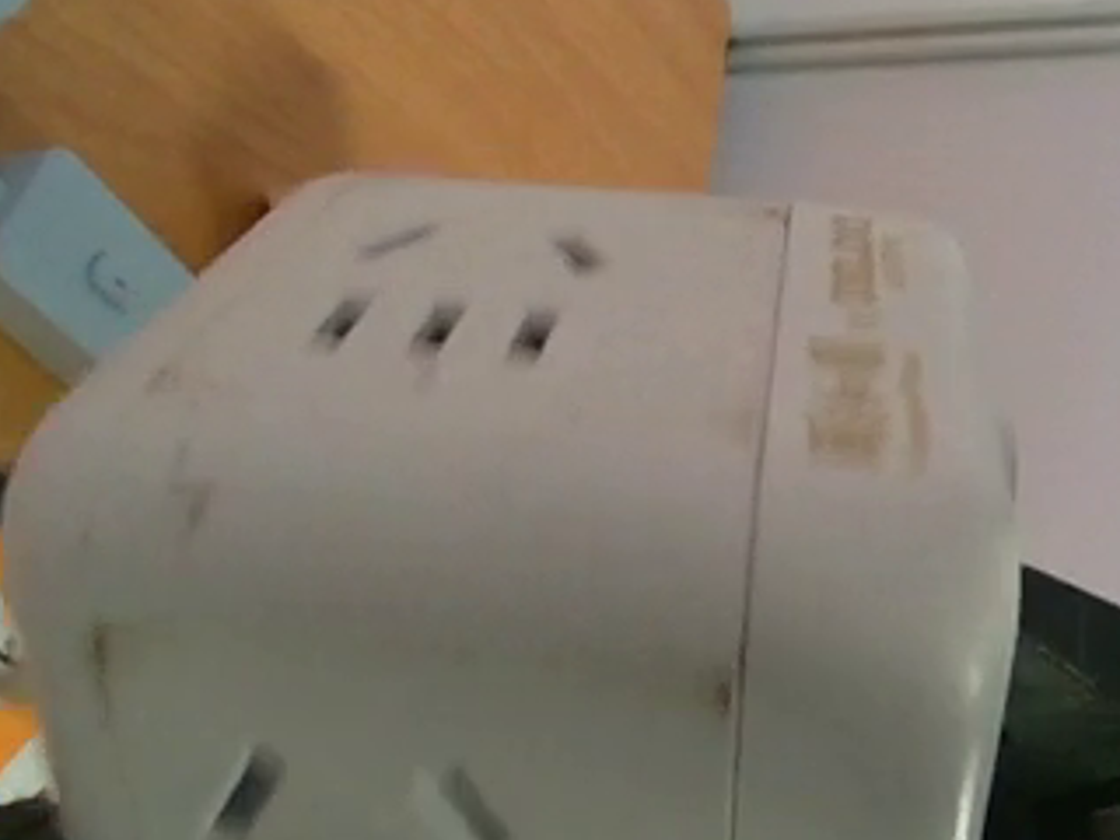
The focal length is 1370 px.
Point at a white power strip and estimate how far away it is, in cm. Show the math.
Location: (516, 579)
Opposite edges: (27, 624), (1002, 691)
Size in the image = √((1002 − 27)² + (691 − 624)²) = 977 px
Real size ≈ 5.3 cm
Distance = focal length × real size / size in the image = 1370 × 5.3 / 977 = 7.4 cm
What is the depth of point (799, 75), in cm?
100.4
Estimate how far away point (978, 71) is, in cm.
96.1
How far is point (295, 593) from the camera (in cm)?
7.2
